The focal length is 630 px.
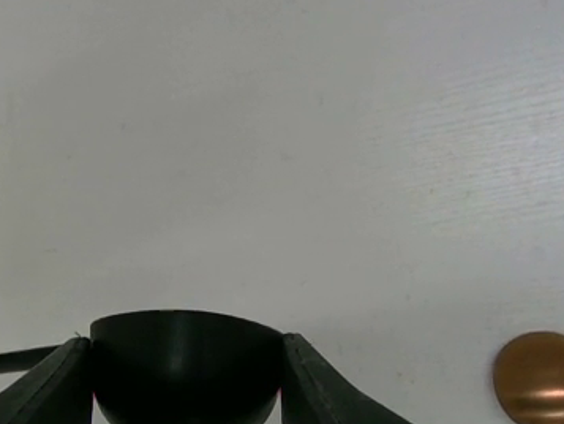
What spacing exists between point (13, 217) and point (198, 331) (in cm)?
33.5

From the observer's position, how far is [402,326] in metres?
0.350

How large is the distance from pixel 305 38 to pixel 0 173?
22.9cm

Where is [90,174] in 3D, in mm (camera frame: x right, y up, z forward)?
(-126, 25, 405)

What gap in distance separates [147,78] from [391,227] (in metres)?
0.177

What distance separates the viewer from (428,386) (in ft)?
1.129

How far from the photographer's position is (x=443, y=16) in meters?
0.352

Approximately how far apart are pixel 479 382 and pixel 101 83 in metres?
0.290

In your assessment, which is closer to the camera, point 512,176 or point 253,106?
point 512,176

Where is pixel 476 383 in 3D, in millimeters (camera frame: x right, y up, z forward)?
(103, -92, 338)

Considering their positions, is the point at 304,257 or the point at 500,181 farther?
the point at 304,257

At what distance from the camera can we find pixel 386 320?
35.2 cm

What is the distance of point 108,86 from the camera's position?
40.4 centimetres

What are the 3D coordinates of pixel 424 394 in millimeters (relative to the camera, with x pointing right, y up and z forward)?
(77, -100, 344)

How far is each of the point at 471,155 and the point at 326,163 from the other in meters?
0.077

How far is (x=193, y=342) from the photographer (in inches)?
5.19

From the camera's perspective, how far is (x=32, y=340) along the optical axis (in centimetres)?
41.3

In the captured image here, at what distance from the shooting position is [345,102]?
364 mm

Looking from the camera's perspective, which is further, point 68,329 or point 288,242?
point 68,329

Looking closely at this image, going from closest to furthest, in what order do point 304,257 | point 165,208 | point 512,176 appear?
point 512,176, point 304,257, point 165,208

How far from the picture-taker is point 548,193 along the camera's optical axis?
1.096ft

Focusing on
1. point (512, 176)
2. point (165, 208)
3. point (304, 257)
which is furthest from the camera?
point (165, 208)

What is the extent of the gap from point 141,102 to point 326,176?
12.9cm
